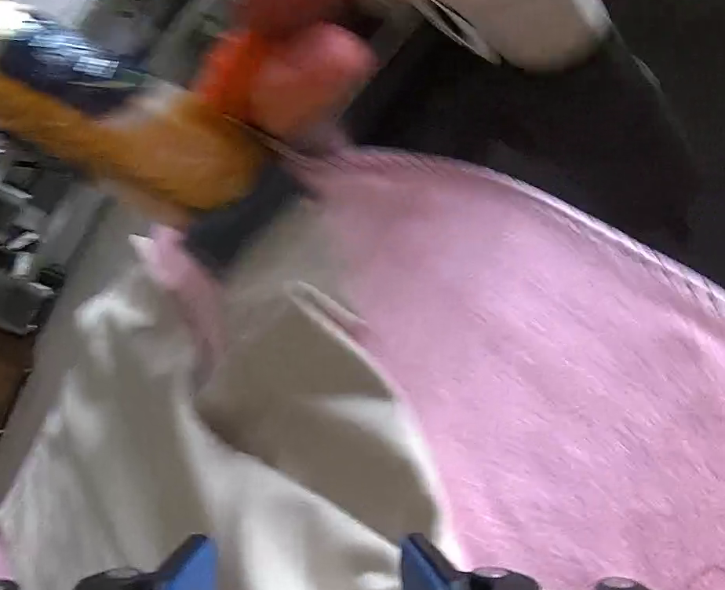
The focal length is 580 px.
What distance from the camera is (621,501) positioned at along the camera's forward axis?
0.560 ft

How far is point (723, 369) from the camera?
164 millimetres

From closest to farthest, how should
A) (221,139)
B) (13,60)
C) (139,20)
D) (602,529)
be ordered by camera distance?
(602,529)
(13,60)
(221,139)
(139,20)

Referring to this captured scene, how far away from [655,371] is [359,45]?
0.844ft

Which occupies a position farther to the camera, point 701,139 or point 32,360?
point 32,360

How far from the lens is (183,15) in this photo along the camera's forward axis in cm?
202.0

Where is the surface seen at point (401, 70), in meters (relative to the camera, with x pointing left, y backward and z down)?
(-0.026, -0.346, -0.141)

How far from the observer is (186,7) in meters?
2.008

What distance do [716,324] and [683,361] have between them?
1.8 cm

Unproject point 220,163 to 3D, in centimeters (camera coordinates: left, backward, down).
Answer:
(9.5, -38.6, -9.3)

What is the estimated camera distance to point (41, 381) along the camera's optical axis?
6.529 ft

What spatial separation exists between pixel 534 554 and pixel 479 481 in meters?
0.036

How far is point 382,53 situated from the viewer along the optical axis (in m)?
0.346

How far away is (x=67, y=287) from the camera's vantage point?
83.58 inches

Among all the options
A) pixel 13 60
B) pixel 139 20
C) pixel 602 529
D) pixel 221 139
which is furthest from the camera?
pixel 139 20

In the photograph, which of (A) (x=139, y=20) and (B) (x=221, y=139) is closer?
(B) (x=221, y=139)

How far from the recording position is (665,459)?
167 millimetres

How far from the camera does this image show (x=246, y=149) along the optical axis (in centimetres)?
39.4

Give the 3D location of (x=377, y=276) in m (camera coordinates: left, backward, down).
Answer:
(-0.008, -0.289, -0.009)

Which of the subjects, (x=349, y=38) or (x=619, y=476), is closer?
(x=619, y=476)

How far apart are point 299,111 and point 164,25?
2.029 m

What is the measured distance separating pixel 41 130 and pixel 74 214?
6.965 ft

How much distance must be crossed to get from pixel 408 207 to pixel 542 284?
9.3 cm
